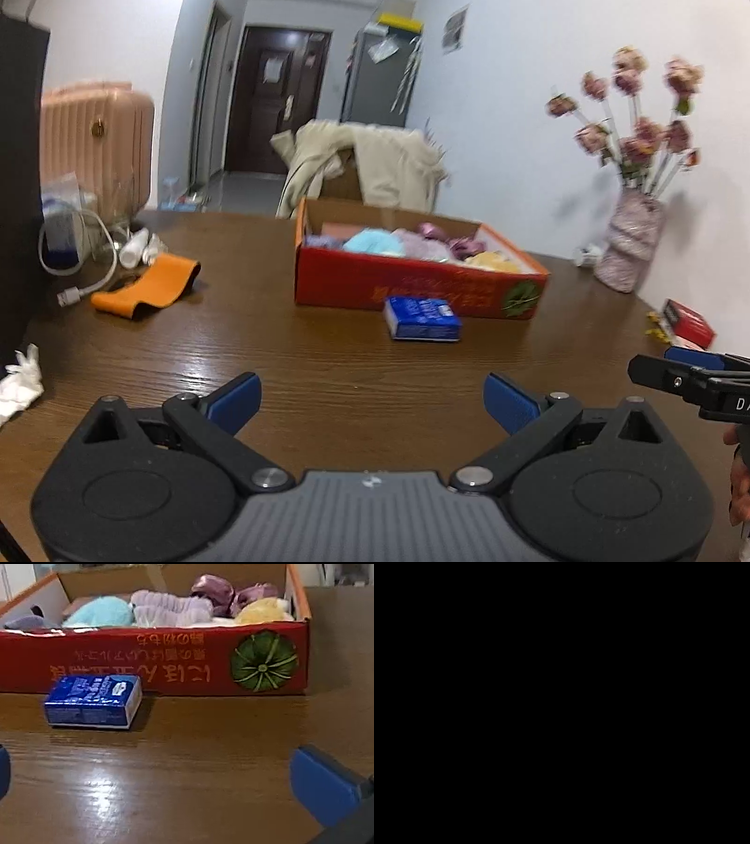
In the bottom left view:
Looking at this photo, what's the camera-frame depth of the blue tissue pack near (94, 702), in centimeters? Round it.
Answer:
37 centimeters from the camera.
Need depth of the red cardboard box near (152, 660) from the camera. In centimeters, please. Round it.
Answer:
About 40 centimeters.
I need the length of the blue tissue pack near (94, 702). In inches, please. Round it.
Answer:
Around 3 inches long.
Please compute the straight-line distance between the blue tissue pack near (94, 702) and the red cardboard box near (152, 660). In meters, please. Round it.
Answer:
Approximately 0.07 meters.
